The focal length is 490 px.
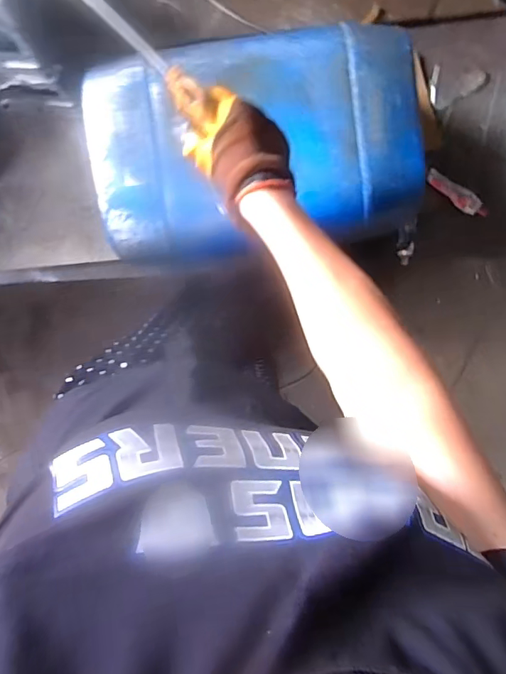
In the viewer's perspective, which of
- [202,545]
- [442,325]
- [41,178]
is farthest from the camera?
[442,325]

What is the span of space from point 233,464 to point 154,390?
19.9cm

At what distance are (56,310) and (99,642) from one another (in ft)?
3.818

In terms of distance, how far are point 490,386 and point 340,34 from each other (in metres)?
1.122

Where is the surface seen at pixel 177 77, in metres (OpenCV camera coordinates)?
(-0.067, -0.232, 0.425)

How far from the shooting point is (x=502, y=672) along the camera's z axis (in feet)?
0.607

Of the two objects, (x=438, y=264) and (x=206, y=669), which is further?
(x=438, y=264)

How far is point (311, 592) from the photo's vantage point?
18.1cm

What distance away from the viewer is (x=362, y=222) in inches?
26.27

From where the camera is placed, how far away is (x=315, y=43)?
2.064 ft

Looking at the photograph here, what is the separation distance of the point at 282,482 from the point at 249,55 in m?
0.575

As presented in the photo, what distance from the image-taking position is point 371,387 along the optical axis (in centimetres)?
37.4

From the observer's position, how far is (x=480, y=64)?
0.848m

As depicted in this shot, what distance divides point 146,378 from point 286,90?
0.420 meters

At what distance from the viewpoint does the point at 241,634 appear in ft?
0.557

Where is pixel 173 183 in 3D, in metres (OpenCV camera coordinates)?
(-0.108, -0.207, 0.647)

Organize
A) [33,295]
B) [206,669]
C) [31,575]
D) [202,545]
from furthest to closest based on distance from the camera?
[33,295], [202,545], [31,575], [206,669]

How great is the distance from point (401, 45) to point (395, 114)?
0.097 m

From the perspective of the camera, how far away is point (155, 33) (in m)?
0.826

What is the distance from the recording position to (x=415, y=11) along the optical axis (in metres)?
0.827

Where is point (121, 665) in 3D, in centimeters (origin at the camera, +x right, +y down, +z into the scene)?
(-4.2, 10.5, 15.6)

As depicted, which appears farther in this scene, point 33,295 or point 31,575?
point 33,295

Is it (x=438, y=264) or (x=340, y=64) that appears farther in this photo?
(x=438, y=264)
